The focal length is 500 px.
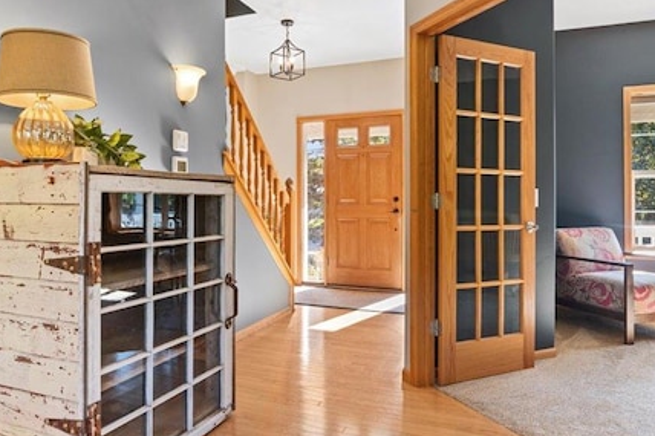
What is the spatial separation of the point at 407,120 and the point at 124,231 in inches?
74.2

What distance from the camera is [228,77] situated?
411 centimetres

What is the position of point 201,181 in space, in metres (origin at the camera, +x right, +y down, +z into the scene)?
(-0.58, -0.17, 2.25)

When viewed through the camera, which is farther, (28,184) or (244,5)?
(244,5)

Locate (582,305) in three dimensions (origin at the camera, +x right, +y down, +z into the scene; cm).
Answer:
(209, 71, 436)

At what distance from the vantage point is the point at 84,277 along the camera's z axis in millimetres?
1647

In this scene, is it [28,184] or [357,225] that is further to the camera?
[357,225]

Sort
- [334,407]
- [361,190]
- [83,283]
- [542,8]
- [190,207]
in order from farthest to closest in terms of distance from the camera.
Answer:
1. [361,190]
2. [542,8]
3. [334,407]
4. [190,207]
5. [83,283]

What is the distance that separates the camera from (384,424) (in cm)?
251

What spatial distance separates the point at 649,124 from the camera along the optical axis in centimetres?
511

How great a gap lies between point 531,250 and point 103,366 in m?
2.70

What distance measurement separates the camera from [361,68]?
20.8 feet

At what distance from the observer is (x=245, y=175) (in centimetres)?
433

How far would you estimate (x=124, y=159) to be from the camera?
86.0 inches

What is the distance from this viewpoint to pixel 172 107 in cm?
323

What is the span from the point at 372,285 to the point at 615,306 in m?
2.80

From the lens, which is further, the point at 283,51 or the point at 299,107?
the point at 299,107

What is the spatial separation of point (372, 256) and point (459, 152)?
10.8 ft

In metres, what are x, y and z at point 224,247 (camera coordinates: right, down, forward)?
(-0.52, 0.14, 2.47)

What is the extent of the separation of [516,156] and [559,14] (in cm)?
221

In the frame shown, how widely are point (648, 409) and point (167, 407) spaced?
2464mm

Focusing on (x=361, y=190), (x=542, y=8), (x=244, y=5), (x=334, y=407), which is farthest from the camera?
(x=361, y=190)

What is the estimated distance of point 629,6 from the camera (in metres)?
4.60
